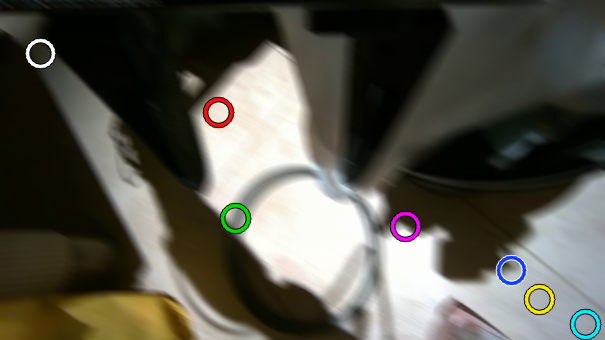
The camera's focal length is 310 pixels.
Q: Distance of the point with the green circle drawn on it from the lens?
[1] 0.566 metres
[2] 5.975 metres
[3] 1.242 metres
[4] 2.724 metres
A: [1] 0.566 metres
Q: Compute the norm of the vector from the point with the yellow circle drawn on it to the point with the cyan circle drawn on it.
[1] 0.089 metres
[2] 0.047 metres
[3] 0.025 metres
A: [2] 0.047 metres
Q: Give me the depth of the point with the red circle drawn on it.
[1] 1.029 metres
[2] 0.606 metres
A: [2] 0.606 metres
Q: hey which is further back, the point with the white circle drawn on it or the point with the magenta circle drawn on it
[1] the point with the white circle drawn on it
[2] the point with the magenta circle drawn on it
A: [1] the point with the white circle drawn on it
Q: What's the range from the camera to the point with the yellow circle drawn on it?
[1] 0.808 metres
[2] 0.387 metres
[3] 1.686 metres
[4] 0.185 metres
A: [2] 0.387 metres
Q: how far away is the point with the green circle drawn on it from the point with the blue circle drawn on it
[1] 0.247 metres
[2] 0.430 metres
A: [2] 0.430 metres
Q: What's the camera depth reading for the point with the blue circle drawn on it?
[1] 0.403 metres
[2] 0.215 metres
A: [1] 0.403 metres
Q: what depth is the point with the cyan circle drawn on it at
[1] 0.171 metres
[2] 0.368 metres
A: [2] 0.368 metres
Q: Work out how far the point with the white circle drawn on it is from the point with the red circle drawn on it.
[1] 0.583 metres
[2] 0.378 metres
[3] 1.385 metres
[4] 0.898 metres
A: [1] 0.583 metres
